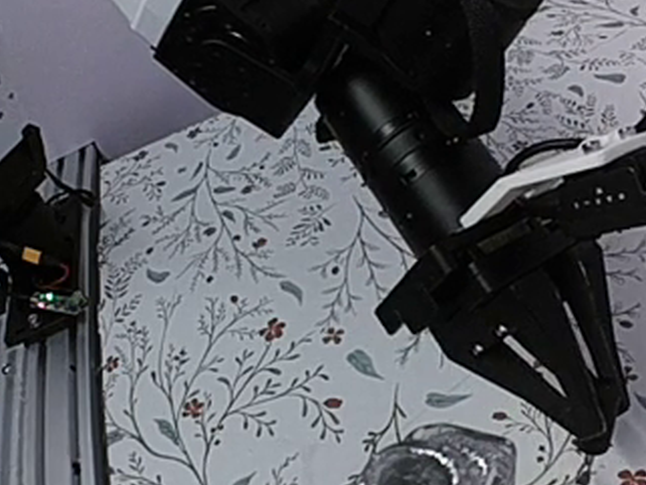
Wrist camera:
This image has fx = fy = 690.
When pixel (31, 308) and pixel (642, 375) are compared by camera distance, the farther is pixel (31, 308).
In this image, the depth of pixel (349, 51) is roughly 0.305 metres.
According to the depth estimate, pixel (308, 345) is 0.443 metres from the camera.
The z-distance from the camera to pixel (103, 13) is 0.704 metres.
